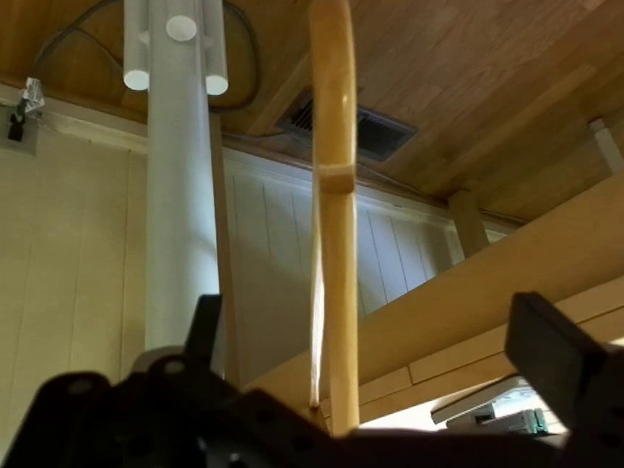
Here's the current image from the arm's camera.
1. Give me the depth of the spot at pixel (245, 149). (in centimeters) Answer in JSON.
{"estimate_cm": 123.4}
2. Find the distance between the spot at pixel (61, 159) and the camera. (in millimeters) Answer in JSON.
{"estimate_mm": 973}
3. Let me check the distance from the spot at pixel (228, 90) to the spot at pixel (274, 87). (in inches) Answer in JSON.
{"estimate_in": 3.7}
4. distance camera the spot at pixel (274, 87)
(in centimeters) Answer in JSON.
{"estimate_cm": 109.9}
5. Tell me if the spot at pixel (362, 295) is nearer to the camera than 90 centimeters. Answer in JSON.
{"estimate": false}
